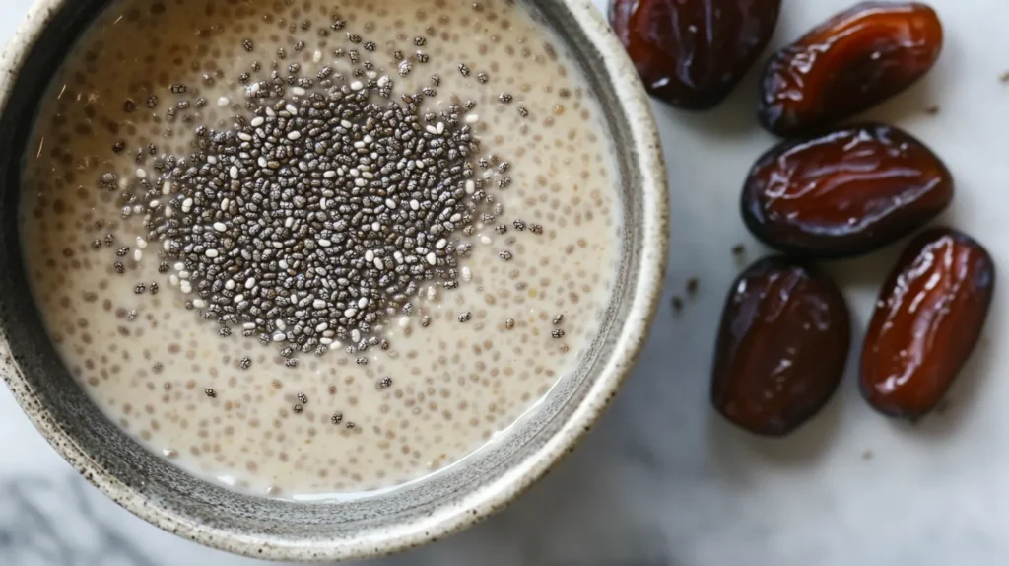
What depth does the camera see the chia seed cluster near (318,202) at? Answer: Approx. 25.4 centimeters
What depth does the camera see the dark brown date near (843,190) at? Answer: Approx. 26.5 centimeters
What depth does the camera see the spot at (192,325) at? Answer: Approx. 25.5 centimeters
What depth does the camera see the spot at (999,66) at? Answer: Approx. 27.3 centimeters
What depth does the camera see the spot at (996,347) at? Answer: Approx. 27.7 centimeters
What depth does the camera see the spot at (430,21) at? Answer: Approx. 25.0 centimeters
